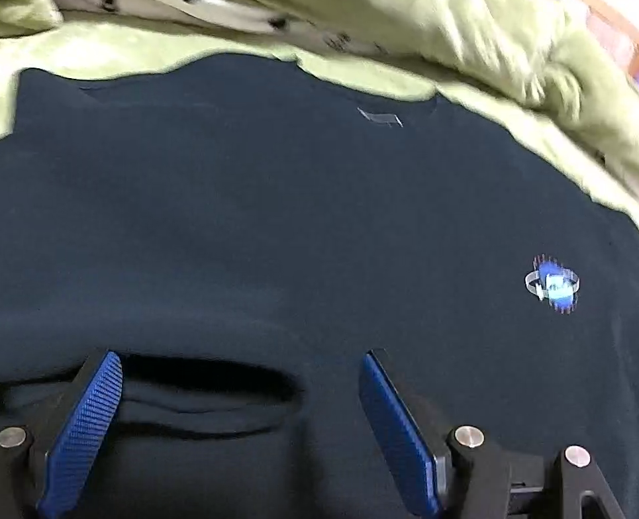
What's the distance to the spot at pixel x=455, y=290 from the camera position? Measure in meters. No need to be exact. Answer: Roughly 0.24 meters from the viewpoint.
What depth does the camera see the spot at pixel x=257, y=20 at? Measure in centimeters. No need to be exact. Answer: 38 centimeters.
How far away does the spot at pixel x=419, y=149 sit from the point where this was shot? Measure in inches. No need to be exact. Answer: Maybe 13 inches.
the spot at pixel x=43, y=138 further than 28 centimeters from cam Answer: No.
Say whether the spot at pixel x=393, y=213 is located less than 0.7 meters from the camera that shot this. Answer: Yes.
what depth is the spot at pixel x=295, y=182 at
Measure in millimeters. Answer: It's 256 millimeters away.
